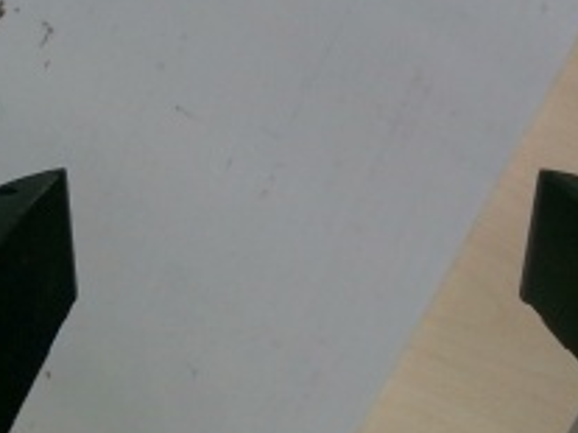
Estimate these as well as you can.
**Question:** What is the distance between the camera and the table at pixel (498, 247)?
**Answer:** roughly 38.6cm

**Question:** I need the actual distance from the table at pixel (498, 247) to the white sheet at pixel (138, 15), not the on-screen one.
**Answer:** roughly 26.1cm

**Question:** What's the z-distance of the point at (188, 118) from the camera?
**Answer:** roughly 35.7cm

**Question:** Distance of the white sheet at pixel (138, 15) from the lens?
**Answer:** roughly 35.0cm

**Question:** Along the viewing direction, how far away is the point at (124, 361)?
**Answer:** roughly 37.6cm

**Question:** the point at (316, 60) further than 20cm from cam
(Y/N)
**Answer:** Y

